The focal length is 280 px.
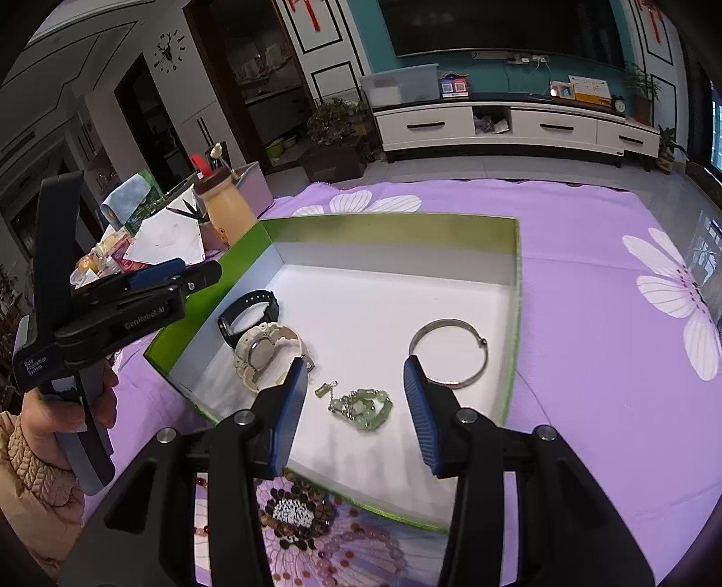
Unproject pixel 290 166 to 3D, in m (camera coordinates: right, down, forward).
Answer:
(-0.632, -1.212, 2.397)

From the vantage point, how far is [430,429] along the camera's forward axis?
0.244 ft

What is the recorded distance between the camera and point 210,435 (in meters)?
0.068

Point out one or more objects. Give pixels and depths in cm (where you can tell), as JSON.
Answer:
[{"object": "cream watch", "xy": [264, 351], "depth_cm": 22.9}, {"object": "green bead bracelet", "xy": [363, 406]}, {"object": "green-rimmed box", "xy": [515, 289]}, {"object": "black watch", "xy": [248, 311], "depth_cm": 30.5}, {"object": "silver bangle", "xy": [449, 351]}]

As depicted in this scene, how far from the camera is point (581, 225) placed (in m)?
0.252

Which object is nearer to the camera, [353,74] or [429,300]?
[429,300]

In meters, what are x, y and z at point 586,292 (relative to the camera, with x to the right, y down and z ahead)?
(0.213, -0.001, 0.193)

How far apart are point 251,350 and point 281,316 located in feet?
0.236

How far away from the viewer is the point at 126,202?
0.452m

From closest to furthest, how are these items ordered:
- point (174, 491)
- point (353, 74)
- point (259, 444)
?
1. point (174, 491)
2. point (259, 444)
3. point (353, 74)

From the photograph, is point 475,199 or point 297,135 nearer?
point 475,199

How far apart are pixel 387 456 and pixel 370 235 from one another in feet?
0.615

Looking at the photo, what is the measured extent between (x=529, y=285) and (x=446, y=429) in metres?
0.207

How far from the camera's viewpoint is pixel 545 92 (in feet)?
3.761

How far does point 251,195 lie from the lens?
1.579ft

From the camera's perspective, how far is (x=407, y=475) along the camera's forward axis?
0.147m

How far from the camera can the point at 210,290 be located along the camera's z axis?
0.856 feet

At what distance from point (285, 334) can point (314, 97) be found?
6.971 ft
